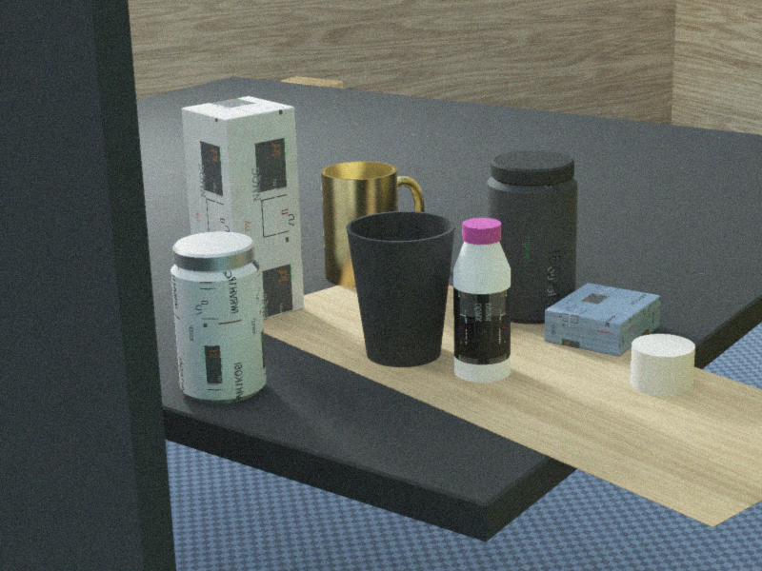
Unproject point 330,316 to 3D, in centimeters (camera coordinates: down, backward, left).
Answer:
(2.8, -124.7, 4.5)

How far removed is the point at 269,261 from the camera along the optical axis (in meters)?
1.23

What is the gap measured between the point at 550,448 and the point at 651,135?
3.349ft

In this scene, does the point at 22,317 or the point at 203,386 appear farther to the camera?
the point at 203,386

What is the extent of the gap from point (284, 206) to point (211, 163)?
77 millimetres

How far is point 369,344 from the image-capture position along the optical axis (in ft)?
3.73

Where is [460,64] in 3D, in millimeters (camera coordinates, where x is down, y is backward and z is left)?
(-799, -4945, -287)

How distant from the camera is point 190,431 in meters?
1.05

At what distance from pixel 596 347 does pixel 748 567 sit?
129.2 centimetres

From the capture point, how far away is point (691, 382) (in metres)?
1.06

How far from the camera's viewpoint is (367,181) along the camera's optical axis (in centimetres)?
128.9

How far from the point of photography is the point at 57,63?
1.839 ft

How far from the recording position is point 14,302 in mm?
622

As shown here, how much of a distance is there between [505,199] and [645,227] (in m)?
0.35

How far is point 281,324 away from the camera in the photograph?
1.23 m

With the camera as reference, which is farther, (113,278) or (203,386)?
(203,386)

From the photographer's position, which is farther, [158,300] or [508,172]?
[158,300]
